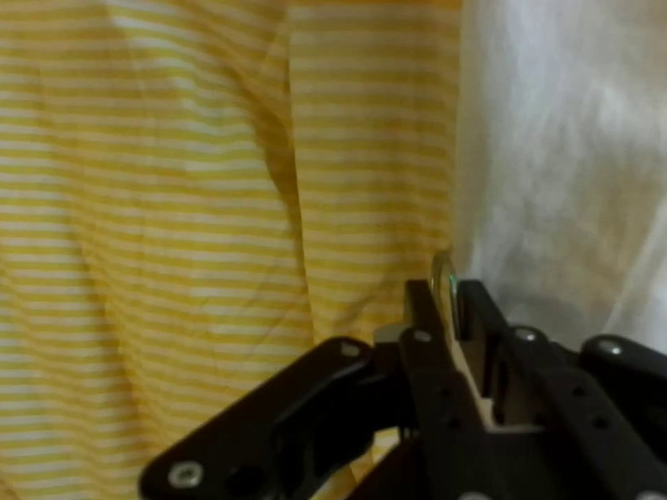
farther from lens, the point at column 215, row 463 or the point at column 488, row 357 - The point at column 488, row 357.
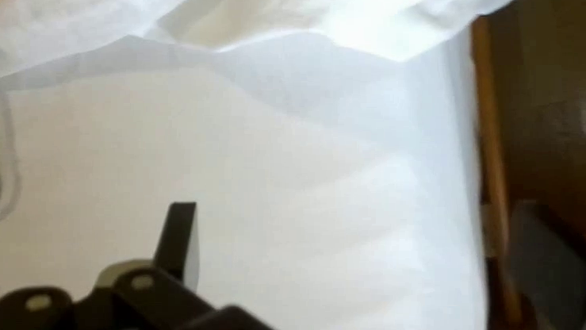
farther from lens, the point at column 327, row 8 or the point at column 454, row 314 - The point at column 454, row 314.
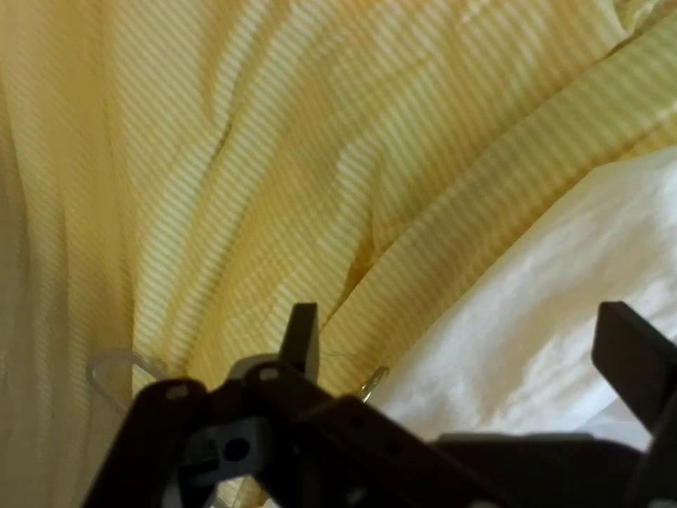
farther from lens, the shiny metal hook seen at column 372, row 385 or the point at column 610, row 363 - The shiny metal hook seen at column 372, row 385.
